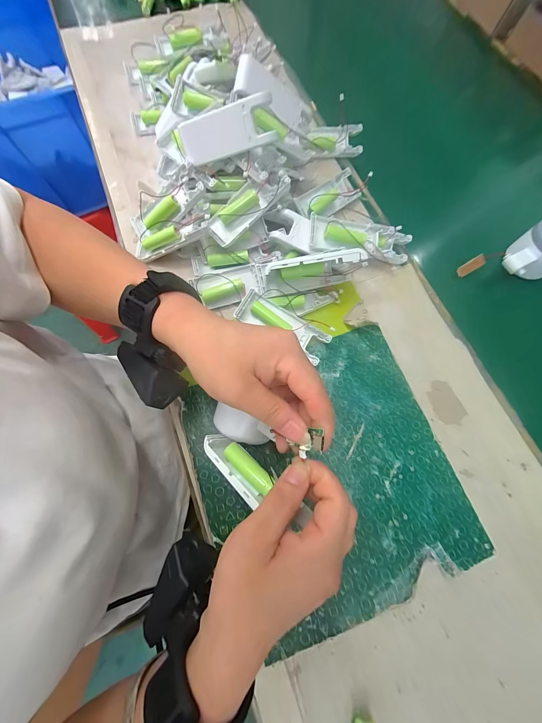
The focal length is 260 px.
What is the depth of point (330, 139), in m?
0.368
